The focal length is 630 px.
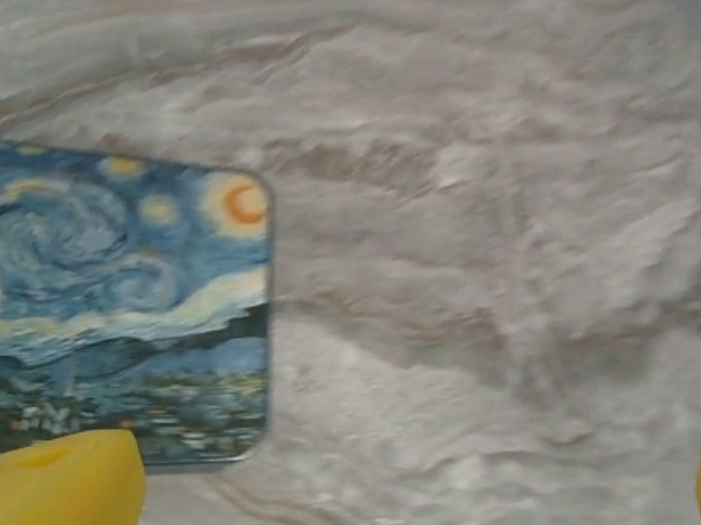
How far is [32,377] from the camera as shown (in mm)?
241

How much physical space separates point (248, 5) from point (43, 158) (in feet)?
0.716

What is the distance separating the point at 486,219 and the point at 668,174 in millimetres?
195

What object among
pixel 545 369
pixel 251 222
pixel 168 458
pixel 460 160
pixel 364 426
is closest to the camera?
pixel 168 458

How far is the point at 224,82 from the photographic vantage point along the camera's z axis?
40.4cm

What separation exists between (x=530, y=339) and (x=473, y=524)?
0.120 m

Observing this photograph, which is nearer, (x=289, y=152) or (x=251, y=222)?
(x=251, y=222)

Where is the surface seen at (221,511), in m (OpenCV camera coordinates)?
(-0.061, 0.119, 0.313)

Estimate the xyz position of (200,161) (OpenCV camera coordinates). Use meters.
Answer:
(-0.088, -0.060, 0.378)

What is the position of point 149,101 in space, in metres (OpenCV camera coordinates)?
(-0.120, -0.097, 0.383)

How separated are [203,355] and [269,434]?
3.47 inches

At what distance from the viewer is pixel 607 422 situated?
0.394m

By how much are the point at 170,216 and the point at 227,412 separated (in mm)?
88

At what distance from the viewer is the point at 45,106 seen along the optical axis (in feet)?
1.189

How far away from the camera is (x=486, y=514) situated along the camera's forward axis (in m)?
0.349

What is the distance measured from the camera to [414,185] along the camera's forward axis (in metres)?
0.418

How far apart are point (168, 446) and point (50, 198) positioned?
112 mm

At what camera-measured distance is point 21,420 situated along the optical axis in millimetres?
235

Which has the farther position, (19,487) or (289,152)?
(289,152)

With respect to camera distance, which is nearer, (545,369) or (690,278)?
(545,369)

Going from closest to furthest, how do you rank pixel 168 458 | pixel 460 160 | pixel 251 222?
pixel 168 458
pixel 251 222
pixel 460 160

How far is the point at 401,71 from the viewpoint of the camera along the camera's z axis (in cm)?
45.4

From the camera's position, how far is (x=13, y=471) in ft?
0.268
